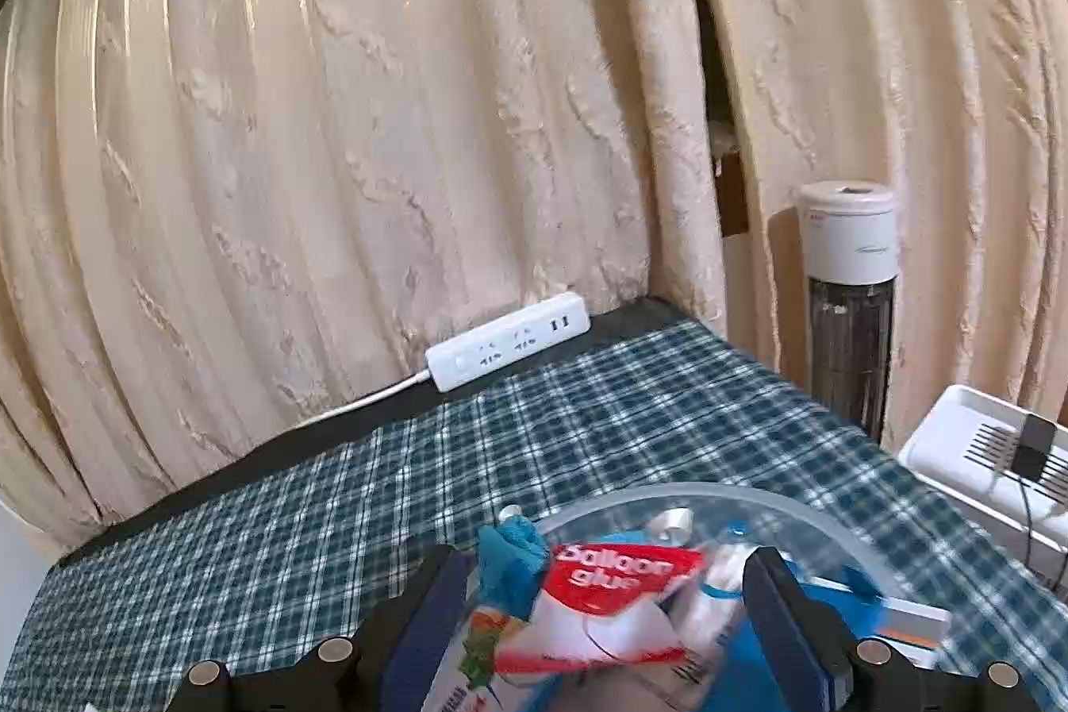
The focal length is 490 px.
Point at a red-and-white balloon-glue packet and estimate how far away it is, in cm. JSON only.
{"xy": [593, 613], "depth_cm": 16.2}
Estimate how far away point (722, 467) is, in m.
0.317
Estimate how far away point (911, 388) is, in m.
0.741
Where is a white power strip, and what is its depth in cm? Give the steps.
Position in the image: (462, 359)
Endpoints: (430, 372), (585, 306)
Size in the image = sqrt((585 - 430)^2 + (372 - 306)^2) = 168 px
True size ≈ 18.6 cm
Distance = focal length * true size / size in the image = 490 * 18.6 / 168 = 54.2 cm
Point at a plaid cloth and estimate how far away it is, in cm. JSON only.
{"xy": [281, 563], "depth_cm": 33.4}
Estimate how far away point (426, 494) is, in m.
0.370
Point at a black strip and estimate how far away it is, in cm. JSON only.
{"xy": [298, 445], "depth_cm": 49.6}
